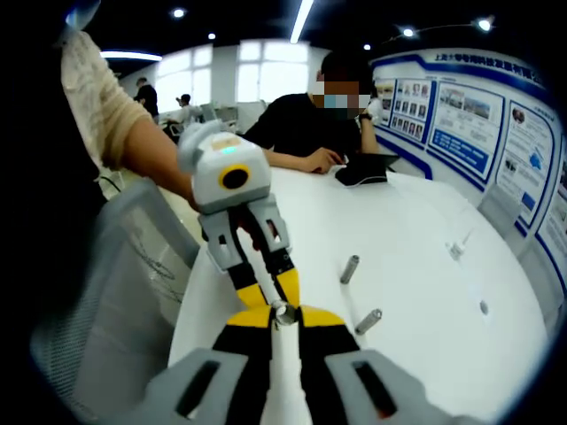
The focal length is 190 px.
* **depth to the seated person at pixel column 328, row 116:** 24 inches
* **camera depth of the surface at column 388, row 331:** 8 inches
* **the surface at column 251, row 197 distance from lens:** 7 inches
